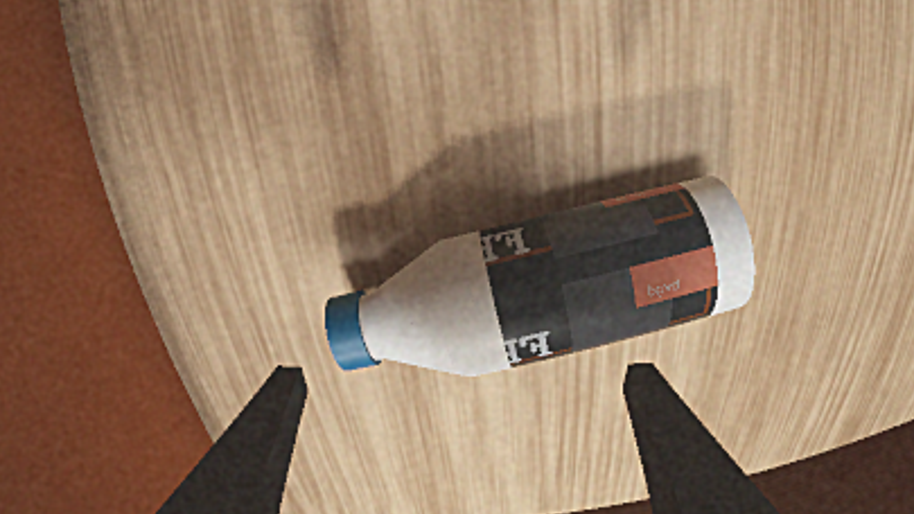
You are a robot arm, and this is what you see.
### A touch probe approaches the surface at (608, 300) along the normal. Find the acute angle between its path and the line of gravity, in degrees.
12

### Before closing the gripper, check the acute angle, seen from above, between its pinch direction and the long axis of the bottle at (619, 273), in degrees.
13

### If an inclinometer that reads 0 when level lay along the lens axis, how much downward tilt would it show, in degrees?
62

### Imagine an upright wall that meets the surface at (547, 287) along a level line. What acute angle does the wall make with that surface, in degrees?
57

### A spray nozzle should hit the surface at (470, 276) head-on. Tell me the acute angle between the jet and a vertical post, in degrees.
55

